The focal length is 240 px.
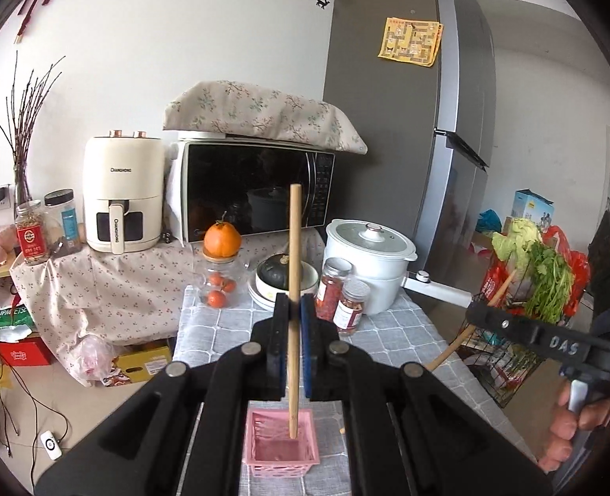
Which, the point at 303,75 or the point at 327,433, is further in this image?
the point at 303,75

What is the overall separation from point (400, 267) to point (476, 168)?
0.753m

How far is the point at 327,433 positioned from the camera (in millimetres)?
292

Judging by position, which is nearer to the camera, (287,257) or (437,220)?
(287,257)

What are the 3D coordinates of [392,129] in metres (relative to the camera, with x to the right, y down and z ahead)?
(0.303, -0.401, 0.718)

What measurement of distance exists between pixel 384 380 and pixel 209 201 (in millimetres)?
556

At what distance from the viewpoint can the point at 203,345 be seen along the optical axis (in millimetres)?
412

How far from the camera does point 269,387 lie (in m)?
0.067

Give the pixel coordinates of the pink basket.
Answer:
[280, 461]

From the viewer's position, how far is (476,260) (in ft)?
6.829

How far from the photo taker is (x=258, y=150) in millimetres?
558

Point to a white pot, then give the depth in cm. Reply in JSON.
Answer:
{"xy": [369, 264], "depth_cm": 51.3}

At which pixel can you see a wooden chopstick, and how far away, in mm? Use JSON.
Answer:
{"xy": [293, 244], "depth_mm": 135}

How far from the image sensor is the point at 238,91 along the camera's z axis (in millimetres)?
448

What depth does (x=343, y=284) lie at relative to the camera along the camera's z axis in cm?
49.0

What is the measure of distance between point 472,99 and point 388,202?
532 mm

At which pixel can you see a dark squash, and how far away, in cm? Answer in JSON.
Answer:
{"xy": [279, 266], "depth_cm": 55.2}

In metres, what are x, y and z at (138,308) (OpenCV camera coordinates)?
(-0.453, 0.172, 0.534)

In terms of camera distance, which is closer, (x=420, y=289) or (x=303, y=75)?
(x=420, y=289)

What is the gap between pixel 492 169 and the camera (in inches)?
82.93

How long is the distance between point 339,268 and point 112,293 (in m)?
0.573
